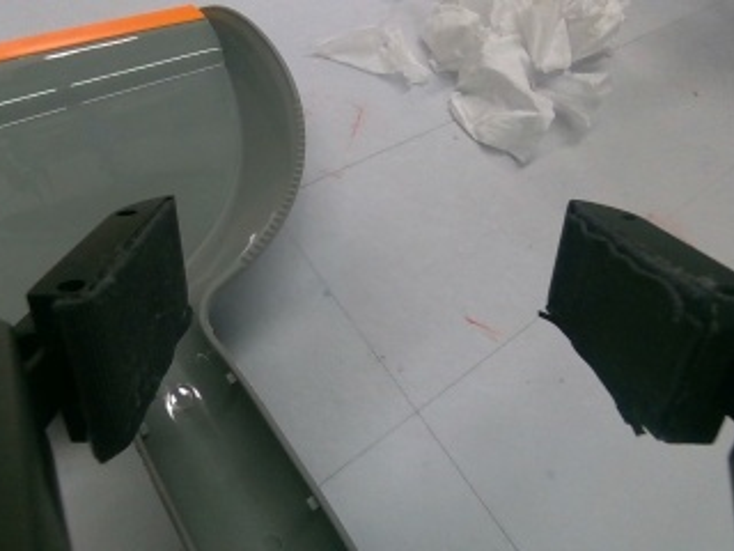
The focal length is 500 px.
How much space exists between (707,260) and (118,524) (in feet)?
0.47

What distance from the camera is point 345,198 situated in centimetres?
19.4

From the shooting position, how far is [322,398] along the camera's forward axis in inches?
6.10

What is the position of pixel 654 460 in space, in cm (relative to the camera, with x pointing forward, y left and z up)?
(17.5, -9.9, -6.3)

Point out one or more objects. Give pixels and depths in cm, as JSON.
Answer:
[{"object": "orange rubber lip", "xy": [51, 42], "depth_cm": 18.9}]

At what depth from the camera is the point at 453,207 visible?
20.5cm

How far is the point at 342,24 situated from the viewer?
0.24 m

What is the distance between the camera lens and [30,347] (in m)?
0.07

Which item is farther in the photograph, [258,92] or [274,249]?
[258,92]

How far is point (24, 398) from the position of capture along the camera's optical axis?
57 mm

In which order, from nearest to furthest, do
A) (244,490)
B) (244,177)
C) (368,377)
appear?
(244,490)
(368,377)
(244,177)

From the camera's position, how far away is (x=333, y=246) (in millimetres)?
182

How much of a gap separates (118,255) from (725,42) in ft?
1.30

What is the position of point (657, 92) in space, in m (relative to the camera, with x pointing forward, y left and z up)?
(0.282, -0.159, 0.101)

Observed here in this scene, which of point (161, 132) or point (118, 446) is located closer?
point (118, 446)

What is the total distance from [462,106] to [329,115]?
0.07m

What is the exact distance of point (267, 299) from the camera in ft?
0.54
